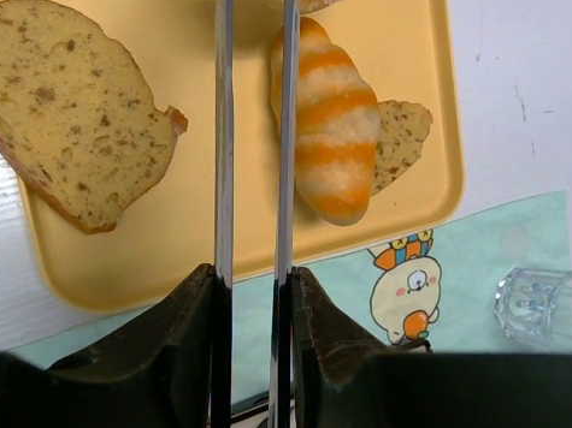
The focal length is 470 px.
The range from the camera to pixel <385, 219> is fourteen inches.
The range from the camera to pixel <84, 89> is nine inches.
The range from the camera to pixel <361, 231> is fourteen inches.
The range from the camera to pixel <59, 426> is two inches.
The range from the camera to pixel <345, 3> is thirteen inches.
